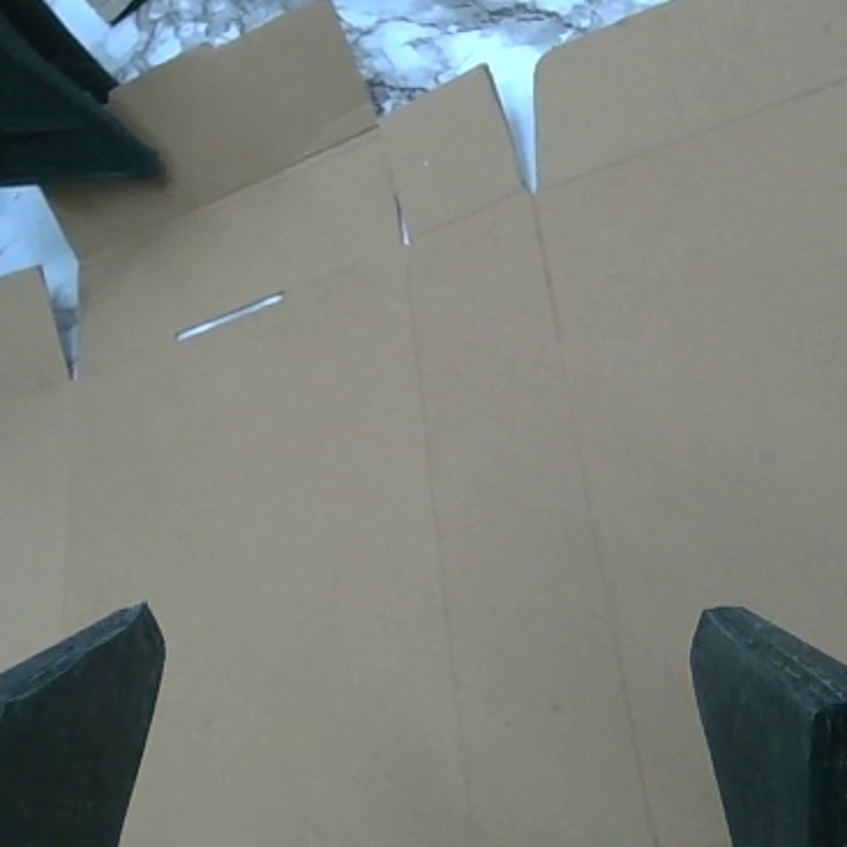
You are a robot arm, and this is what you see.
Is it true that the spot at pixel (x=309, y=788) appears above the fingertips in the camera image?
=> No
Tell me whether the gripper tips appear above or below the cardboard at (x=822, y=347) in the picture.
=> Below
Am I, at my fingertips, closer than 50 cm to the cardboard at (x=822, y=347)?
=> Yes
